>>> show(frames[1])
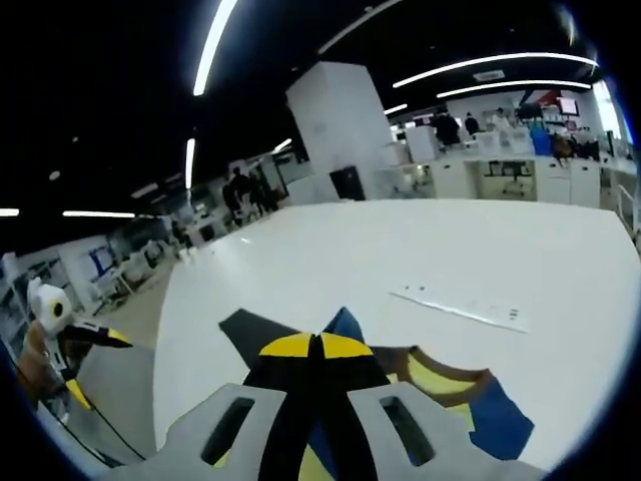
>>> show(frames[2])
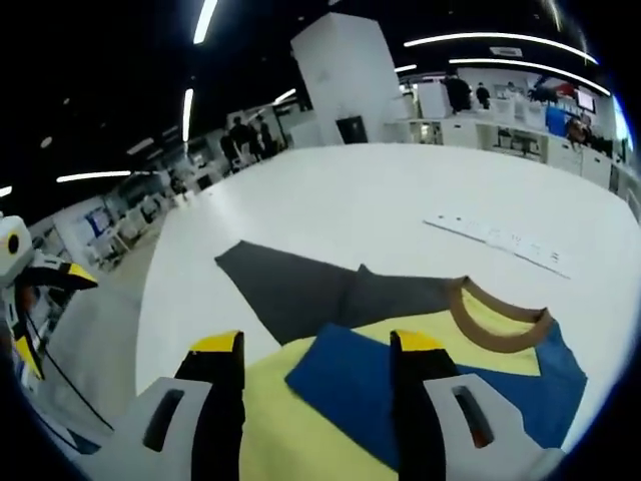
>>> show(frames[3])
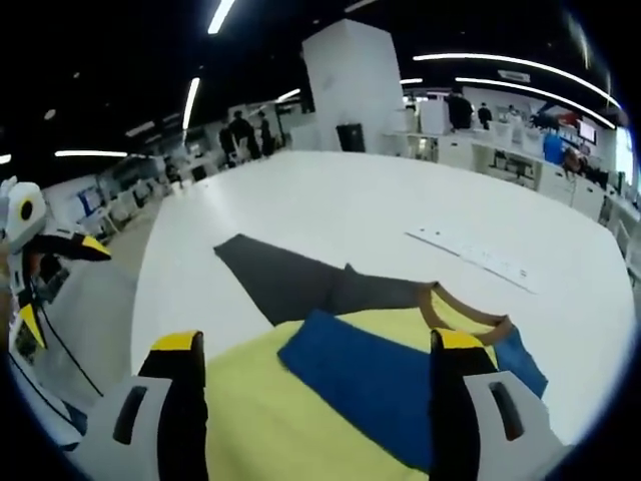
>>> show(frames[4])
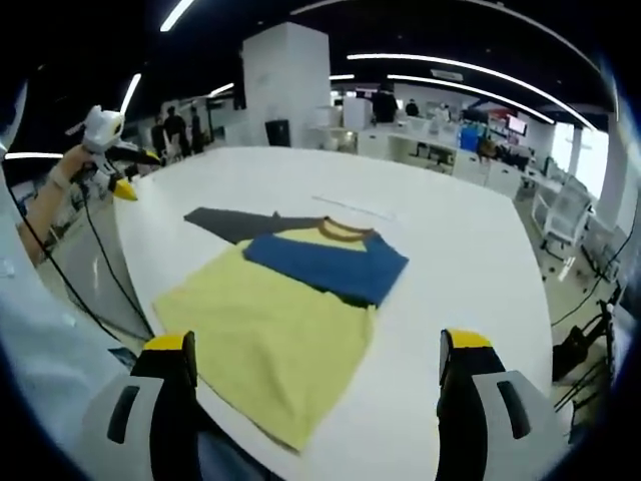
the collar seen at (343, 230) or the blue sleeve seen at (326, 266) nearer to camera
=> The blue sleeve.
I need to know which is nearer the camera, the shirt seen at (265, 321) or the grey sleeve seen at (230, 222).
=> The shirt.
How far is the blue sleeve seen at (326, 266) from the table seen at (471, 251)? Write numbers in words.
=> One foot.
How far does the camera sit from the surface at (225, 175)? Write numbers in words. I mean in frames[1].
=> Sixteen feet.
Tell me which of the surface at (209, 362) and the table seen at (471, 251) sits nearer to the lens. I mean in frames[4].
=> The surface at (209, 362).
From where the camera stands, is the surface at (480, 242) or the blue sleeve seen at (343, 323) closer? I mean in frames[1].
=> The blue sleeve seen at (343, 323).
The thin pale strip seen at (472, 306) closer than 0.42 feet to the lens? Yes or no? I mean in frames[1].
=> No.
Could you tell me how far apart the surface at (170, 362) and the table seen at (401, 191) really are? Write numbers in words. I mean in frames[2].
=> Two feet.
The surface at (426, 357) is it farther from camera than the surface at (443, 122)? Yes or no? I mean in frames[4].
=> No.
